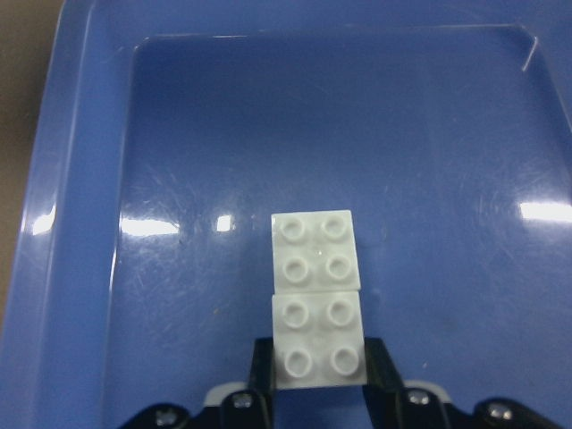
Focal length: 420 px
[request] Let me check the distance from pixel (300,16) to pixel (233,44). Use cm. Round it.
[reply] 4 centimeters
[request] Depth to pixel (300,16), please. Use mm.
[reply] 223 millimeters
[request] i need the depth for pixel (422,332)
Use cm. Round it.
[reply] 17 centimeters
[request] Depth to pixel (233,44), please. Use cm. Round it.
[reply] 22 centimeters
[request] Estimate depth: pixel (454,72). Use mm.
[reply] 217 millimeters
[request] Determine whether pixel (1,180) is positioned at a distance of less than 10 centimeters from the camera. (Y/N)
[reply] N
